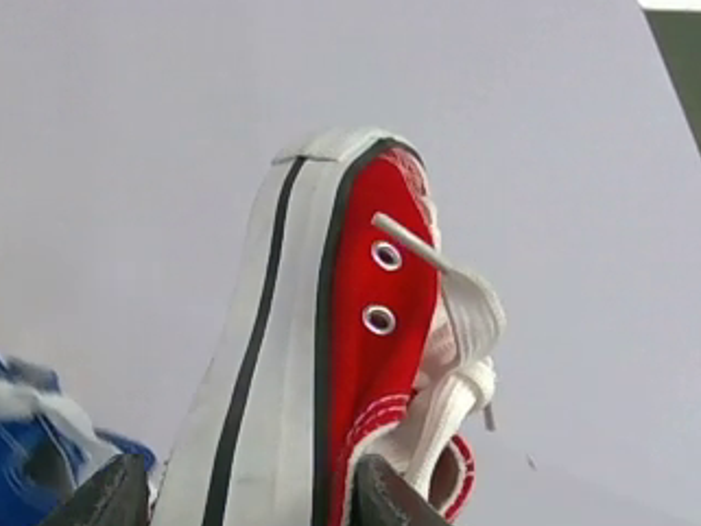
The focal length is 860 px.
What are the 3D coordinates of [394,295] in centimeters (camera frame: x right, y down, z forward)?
(0.8, 0.6, 16.4)

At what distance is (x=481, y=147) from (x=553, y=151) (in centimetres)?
5.7

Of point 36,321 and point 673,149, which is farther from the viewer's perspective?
point 673,149

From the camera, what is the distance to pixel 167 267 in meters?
0.583

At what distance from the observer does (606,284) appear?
0.707 metres

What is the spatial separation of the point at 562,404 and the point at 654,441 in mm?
111

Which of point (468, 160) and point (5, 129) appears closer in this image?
point (5, 129)

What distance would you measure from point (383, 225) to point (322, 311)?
26mm

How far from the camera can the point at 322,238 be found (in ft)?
0.535

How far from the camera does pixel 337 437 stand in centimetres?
13.8

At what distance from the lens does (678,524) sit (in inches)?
32.50

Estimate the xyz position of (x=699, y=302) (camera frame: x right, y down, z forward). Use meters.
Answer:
(0.286, 0.035, 0.745)

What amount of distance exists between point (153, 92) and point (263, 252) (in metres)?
0.413

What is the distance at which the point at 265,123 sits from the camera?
0.578 meters

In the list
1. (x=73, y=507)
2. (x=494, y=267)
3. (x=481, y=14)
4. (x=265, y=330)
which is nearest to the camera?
(x=73, y=507)

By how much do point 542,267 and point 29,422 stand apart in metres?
0.438

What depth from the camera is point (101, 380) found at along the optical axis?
59.1 cm

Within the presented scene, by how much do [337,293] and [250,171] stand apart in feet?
1.436

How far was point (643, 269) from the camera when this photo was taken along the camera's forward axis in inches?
28.10

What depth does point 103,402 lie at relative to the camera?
0.596 metres

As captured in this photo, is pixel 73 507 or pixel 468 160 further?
pixel 468 160

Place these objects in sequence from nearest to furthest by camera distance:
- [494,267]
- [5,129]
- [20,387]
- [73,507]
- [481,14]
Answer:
[73,507] → [20,387] → [5,129] → [481,14] → [494,267]

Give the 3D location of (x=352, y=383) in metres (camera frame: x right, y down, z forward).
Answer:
(0.000, 0.021, 0.146)
